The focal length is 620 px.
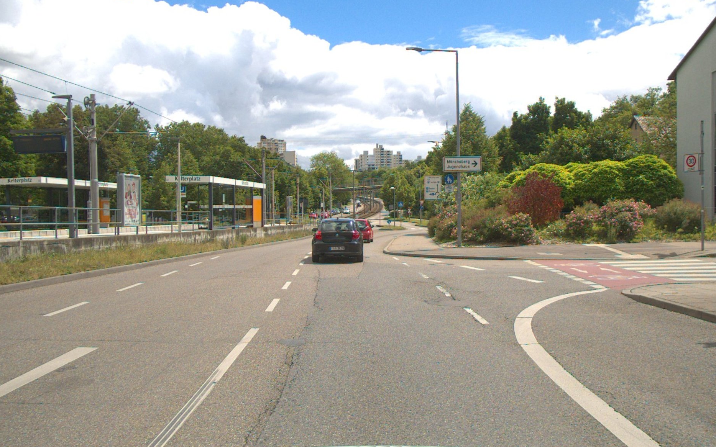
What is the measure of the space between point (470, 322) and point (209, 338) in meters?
3.80

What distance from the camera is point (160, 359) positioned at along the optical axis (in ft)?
22.0

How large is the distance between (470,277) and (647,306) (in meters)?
5.49

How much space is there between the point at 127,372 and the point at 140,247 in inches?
706

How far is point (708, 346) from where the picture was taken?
7182 millimetres

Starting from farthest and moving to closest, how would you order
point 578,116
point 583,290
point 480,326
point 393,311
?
point 578,116
point 583,290
point 393,311
point 480,326

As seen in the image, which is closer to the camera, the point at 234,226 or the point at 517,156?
the point at 234,226

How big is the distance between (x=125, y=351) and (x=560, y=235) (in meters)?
22.2

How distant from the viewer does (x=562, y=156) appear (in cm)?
4666

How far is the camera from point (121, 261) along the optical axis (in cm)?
1786

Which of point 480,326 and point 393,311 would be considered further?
point 393,311

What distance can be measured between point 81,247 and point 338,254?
802 centimetres

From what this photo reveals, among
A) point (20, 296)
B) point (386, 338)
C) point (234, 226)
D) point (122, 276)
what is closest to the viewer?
point (386, 338)

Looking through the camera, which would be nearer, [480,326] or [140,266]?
[480,326]

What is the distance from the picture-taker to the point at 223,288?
1326cm

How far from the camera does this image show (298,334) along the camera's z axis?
8.27 m

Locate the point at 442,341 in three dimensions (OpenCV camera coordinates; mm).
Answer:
(1078, 1437, 7952)

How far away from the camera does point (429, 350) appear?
289 inches

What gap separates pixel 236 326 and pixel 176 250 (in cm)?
1481

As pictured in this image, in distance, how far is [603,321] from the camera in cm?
906

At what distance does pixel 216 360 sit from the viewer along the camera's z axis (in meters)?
6.71

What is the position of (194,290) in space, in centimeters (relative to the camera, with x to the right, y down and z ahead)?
(-339, 132, 1284)

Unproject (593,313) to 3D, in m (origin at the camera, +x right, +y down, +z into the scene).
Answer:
(3.73, 1.36, 9.79)
